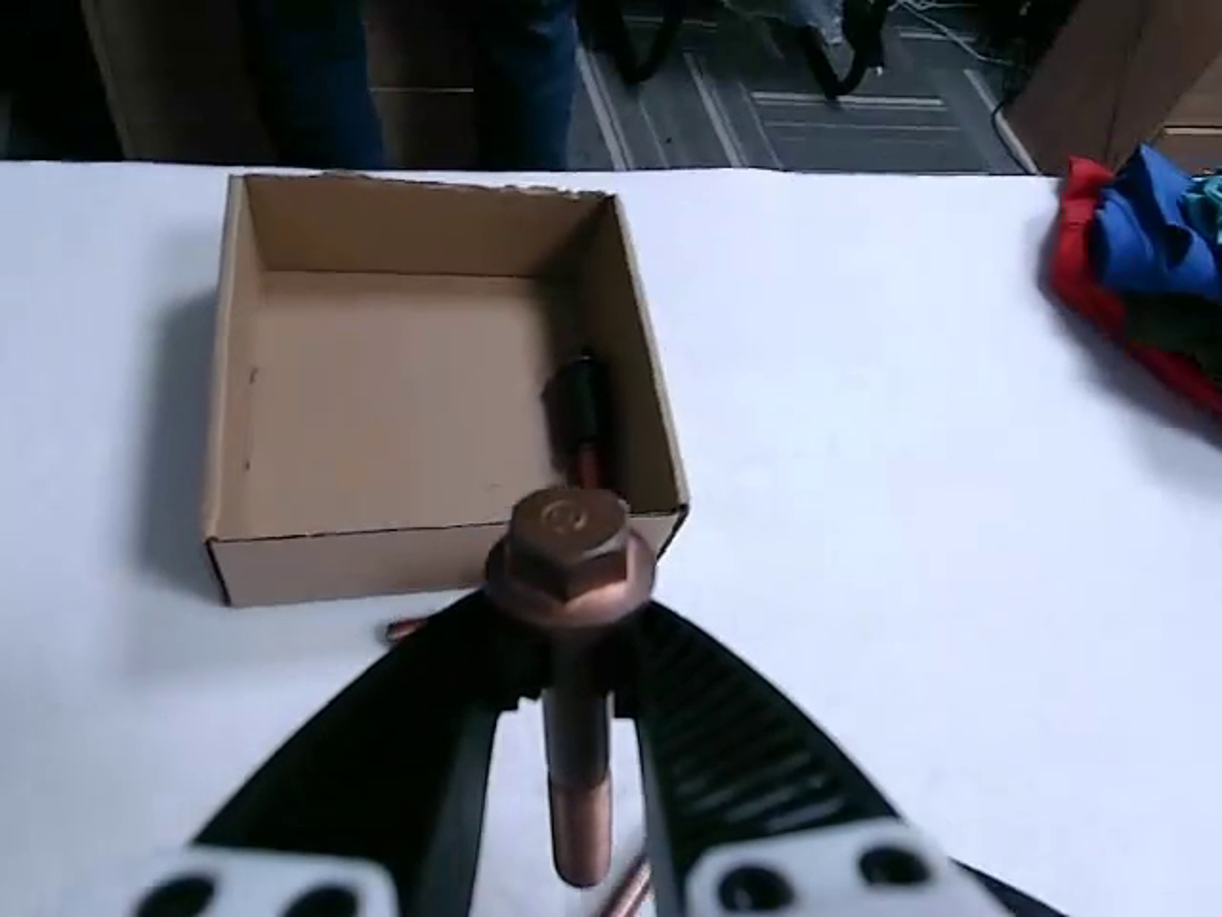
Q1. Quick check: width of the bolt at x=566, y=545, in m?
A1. 0.016 meters

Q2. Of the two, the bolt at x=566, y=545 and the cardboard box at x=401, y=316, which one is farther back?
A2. The cardboard box

